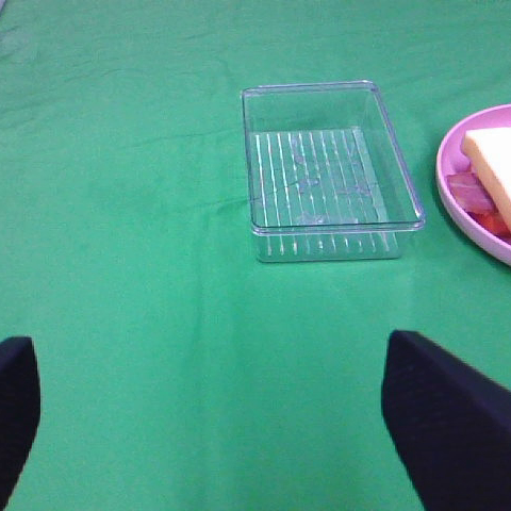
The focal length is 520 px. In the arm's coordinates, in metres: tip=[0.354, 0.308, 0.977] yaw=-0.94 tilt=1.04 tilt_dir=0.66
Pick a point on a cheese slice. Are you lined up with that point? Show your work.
Cheese slice: pixel (510, 157)
Spot straight below the gripper: below the picture
Gap right in the picture ~ 0.246 m
Gap up in the picture ~ 0.272 m
Picture right, in the arm's axes = (cos(yaw), sin(yaw)) = (cos(-0.94), sin(-0.94)) = (0.590, -0.808)
Picture up, in the arm's axes = (-sin(yaw), cos(yaw)) = (0.808, 0.590)
Move = gap right * picture right + gap up * picture up = 0.246 * (0.590, -0.808) + 0.272 * (0.808, 0.590) = (0.365, -0.038) m
New position = tip + move = (0.354, 0.308) + (0.365, -0.038) = (0.719, 0.270) m
Length of the move = sqrt(0.365**2 + (-0.038)**2) = 0.367 m
Lined up (within 0.02 m)? 0.367 >= 0.02, so no
